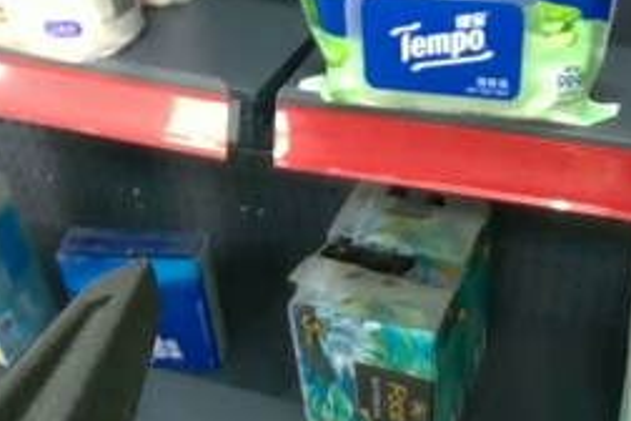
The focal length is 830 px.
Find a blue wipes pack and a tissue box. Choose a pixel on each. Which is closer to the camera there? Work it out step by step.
Blue wipes pack: at (456, 21), depth ≈ 46.9 cm
Tissue box: at (96, 251), depth ≈ 77.0 cm
Compare the depths: 46.9 < 77.0
Answer: blue wipes pack
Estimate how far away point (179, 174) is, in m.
0.94
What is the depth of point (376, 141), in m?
0.52
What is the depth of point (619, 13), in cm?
63.1
